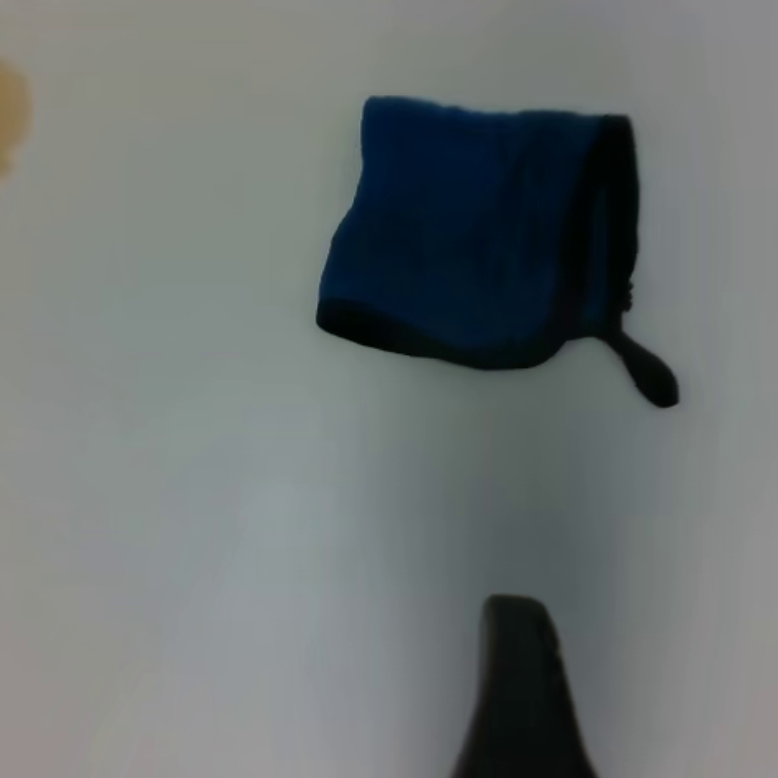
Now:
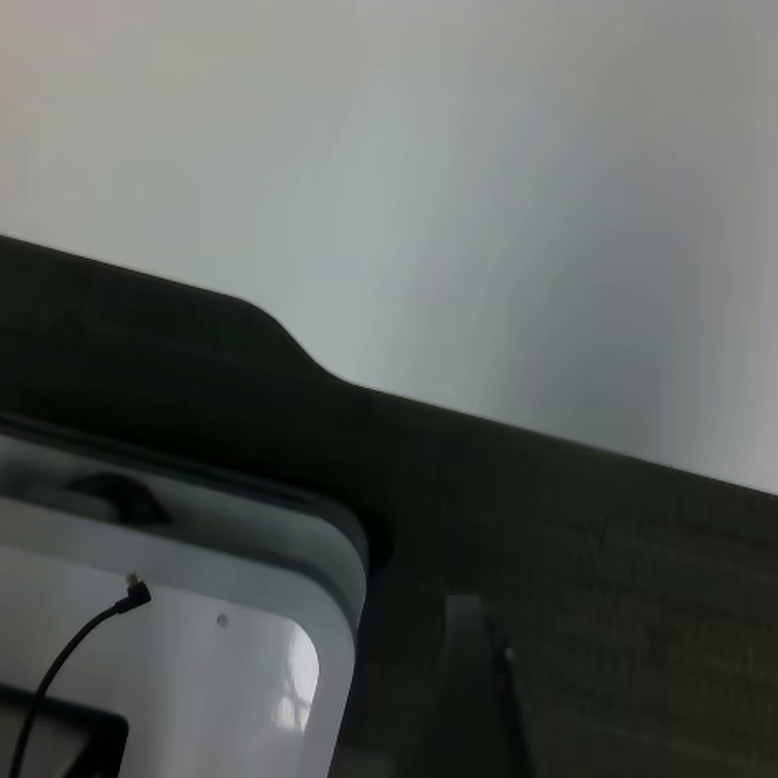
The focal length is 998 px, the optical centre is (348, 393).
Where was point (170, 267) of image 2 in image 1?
out of view
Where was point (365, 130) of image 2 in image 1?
[175, 669]
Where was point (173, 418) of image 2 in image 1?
out of view
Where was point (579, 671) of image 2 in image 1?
out of view
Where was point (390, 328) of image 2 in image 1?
out of view
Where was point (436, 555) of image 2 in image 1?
out of view
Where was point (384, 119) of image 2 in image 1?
[193, 655]
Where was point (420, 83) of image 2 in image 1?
[225, 612]
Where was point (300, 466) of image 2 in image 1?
out of view
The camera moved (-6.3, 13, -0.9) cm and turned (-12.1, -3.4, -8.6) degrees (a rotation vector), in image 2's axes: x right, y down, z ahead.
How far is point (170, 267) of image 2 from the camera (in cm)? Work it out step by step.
In image 1: out of view, so can't triangulate
Depth by eye ≈ 45.7 cm
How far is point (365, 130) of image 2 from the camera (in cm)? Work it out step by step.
In image 1: (175, 669)
Lens distortion: small
Corrected for the turn = (175, 669) rotated by (12.1, 3.4, 8.6) degrees = (218, 428)
Disparity in y = 428 - 130 = 298 px
Pixels from centre = 428 - 393 = 35 px
Depth = (focal length * move down - pixels from centre * move ahead) / disparity = (998 * 13 - 35 * (-0.9)) / 298 = (12974 - (-31.5)) / 298 = 13005.5 / 298 = 43.6 cm
